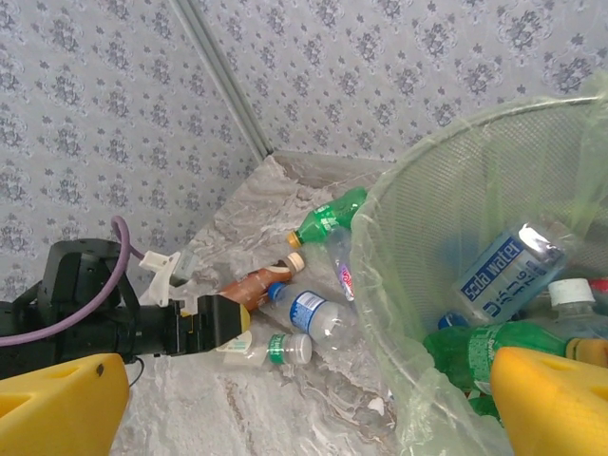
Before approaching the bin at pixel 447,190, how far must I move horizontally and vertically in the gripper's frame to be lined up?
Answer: right: 125 millimetres / down: 36 millimetres
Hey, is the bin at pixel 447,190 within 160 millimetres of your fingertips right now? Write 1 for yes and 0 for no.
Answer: 0
